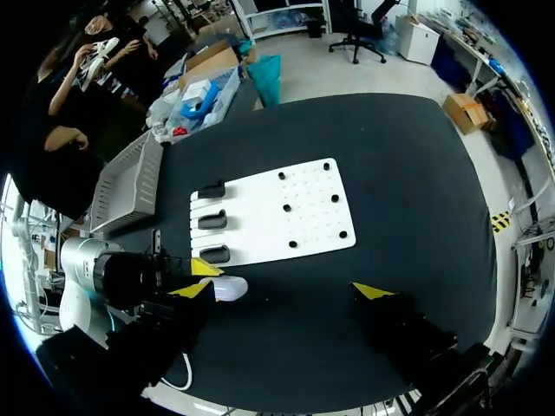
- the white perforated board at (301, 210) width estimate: 15.7 cm
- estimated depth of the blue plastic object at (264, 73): 96.1 cm
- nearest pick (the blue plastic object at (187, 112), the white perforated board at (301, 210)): the white perforated board
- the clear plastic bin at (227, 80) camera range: 57.1 cm
